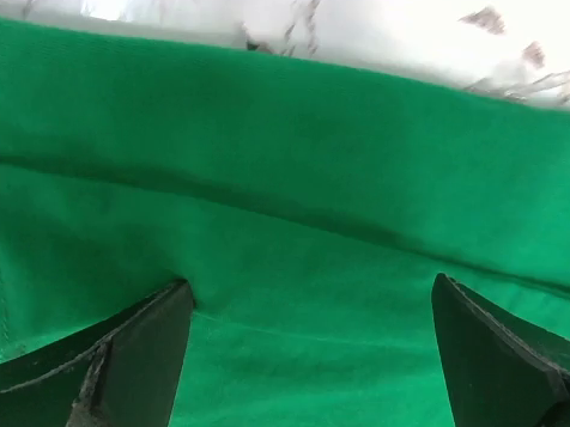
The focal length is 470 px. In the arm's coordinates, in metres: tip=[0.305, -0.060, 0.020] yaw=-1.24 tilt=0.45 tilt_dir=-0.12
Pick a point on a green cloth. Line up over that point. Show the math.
Green cloth: at (308, 158)
Where the gripper would land: (306, 282)
Gap right in the image ≈ 0.002 m
Gap up in the image ≈ 0.042 m
Image right, in the arm's axes = (cos(yaw), sin(yaw)) = (cos(-1.24), sin(-1.24)) = (0.325, -0.946)
Image up, in the arm's axes = (-sin(yaw), cos(yaw)) = (0.946, 0.325)
Move = gap right × image right + gap up × image up = 0.002 × (0.325, -0.946) + 0.042 × (0.946, 0.325) = (0.040, 0.012) m
Target = tip + move = (0.305, -0.060) + (0.040, 0.012) = (0.345, -0.048) m
Length of the move = √(0.040² + 0.012²) = 0.042 m
Lined up already (within 0.02 m)? 0.042 ≥ 0.02, so no
